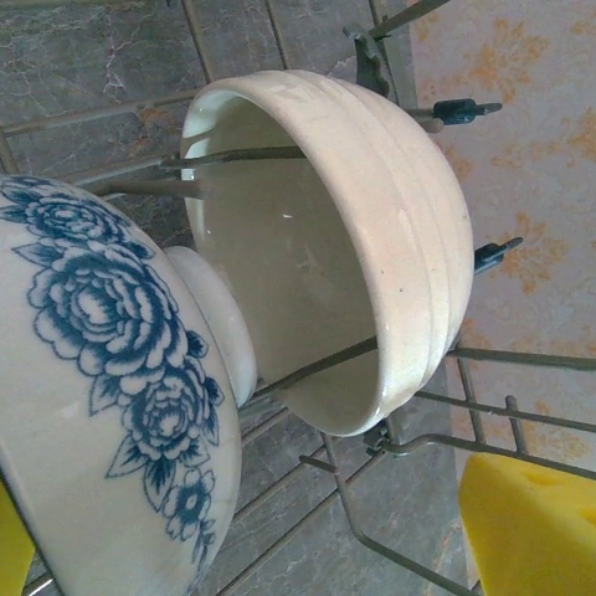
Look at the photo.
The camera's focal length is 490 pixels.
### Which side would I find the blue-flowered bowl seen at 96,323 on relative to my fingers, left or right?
Left

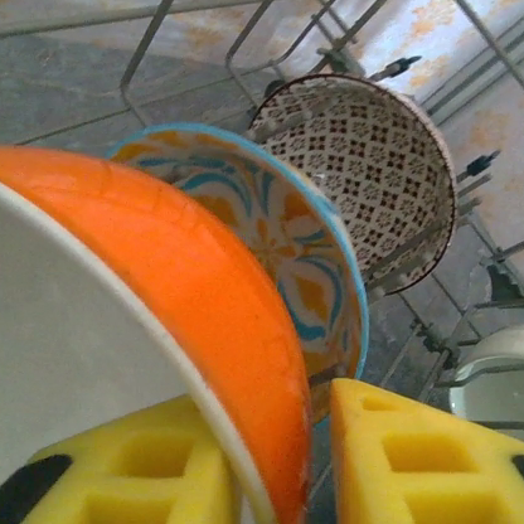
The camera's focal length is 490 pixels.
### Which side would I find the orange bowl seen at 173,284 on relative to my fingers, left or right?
Left

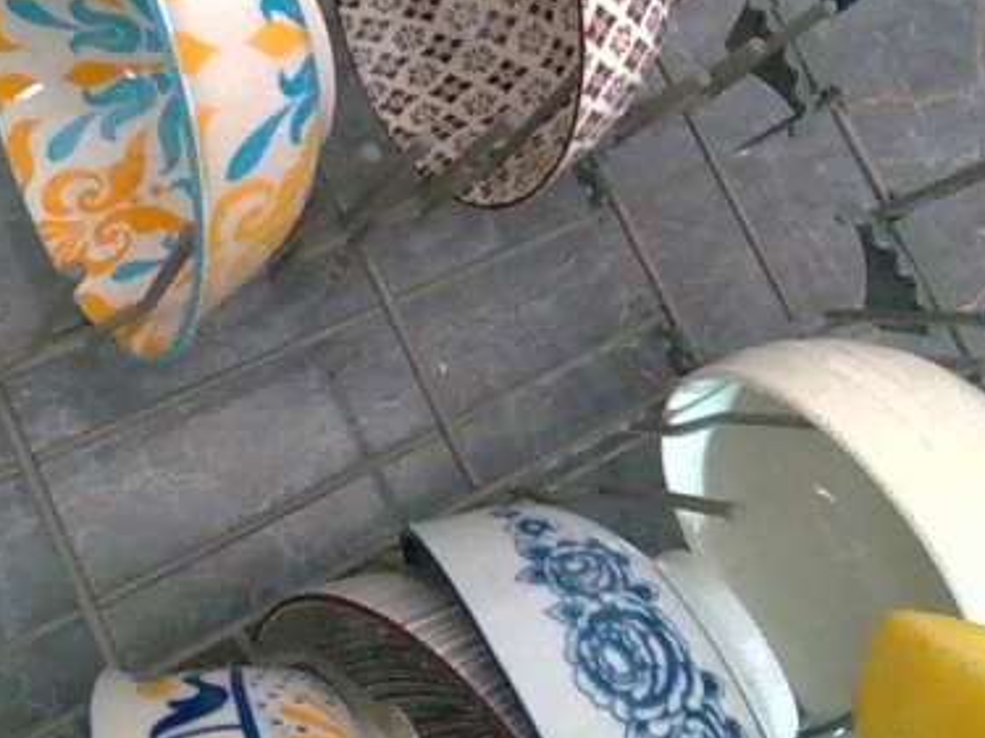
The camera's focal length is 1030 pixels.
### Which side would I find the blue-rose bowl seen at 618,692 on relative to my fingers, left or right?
Right

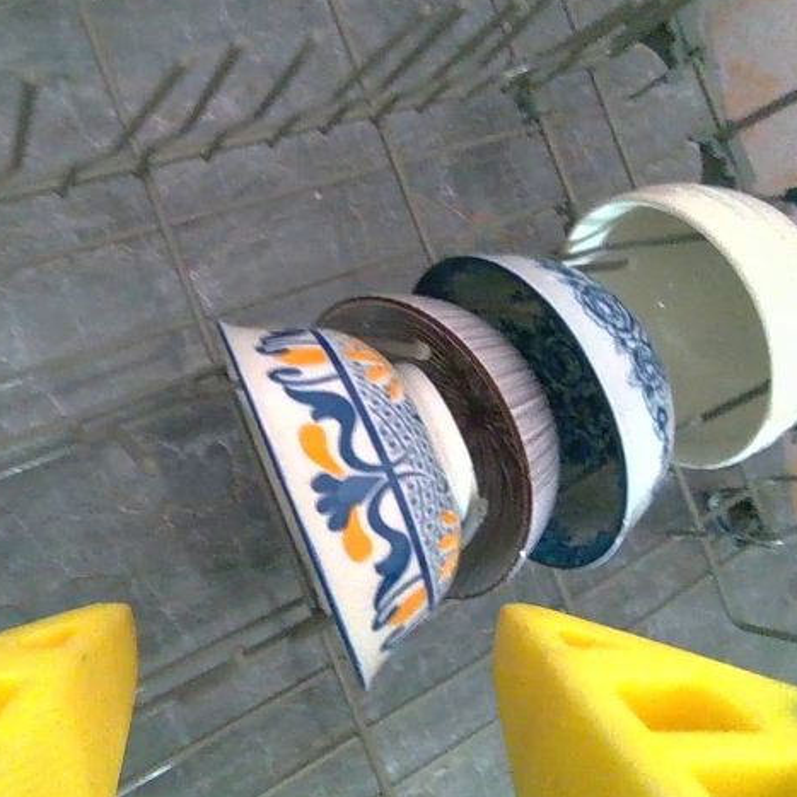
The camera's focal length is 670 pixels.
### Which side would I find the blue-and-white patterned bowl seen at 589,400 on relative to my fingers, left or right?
Right

